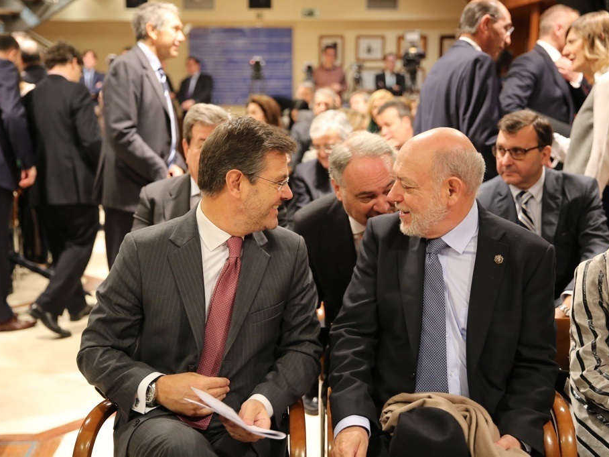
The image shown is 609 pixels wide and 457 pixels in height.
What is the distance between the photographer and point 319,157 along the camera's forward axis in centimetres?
384

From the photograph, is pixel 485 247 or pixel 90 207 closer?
pixel 485 247

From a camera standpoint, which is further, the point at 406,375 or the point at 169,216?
the point at 169,216

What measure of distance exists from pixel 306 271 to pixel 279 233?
135 mm

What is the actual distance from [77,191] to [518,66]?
2871 mm

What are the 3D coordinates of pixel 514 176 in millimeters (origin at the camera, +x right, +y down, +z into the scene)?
(851, -210, 2887)

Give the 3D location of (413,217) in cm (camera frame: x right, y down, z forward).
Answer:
(30, -3, 198)

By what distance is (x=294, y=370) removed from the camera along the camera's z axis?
195cm

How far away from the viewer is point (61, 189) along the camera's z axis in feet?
15.3

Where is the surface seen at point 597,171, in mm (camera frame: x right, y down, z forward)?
(1341, -262, 3266)

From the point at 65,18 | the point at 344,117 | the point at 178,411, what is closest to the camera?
the point at 178,411

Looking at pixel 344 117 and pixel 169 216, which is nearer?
pixel 169 216

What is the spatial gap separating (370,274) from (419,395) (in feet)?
1.20

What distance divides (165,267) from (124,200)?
195 cm

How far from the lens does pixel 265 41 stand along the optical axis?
1332 centimetres

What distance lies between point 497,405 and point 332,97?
472cm

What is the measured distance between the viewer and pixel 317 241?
257 centimetres

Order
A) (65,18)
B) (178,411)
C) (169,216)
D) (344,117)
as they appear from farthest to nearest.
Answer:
(65,18) → (344,117) → (169,216) → (178,411)

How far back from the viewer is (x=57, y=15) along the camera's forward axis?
1261 centimetres

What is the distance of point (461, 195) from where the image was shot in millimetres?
1976

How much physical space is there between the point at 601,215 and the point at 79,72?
3.67 meters

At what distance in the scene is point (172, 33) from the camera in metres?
3.77

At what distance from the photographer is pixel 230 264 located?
6.42 ft
